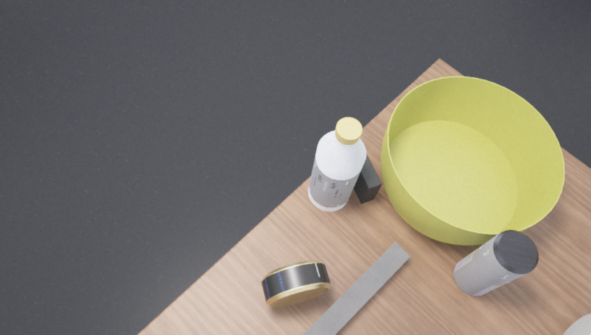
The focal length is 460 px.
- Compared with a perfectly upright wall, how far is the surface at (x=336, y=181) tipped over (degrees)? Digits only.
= 0
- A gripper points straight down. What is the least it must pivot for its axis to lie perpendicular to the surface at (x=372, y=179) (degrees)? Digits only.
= 0
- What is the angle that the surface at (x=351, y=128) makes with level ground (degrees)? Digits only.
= 0
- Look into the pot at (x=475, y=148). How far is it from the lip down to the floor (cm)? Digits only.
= 9
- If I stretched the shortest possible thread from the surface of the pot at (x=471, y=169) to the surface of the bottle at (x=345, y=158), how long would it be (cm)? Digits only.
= 4
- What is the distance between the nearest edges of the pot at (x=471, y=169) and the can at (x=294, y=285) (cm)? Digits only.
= 13
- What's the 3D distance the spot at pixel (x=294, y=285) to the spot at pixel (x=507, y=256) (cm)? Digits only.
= 25
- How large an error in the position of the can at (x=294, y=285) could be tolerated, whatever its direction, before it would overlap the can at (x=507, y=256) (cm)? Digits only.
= 18
